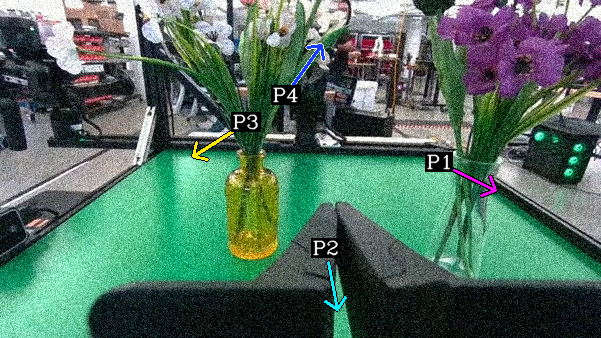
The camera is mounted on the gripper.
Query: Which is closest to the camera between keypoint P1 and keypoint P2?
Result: keypoint P2
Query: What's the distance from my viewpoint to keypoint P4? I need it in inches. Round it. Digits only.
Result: 11
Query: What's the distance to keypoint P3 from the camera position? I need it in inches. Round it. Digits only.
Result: 30
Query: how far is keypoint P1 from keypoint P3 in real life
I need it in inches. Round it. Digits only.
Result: 27
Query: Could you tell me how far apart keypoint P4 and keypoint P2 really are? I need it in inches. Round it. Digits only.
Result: 10
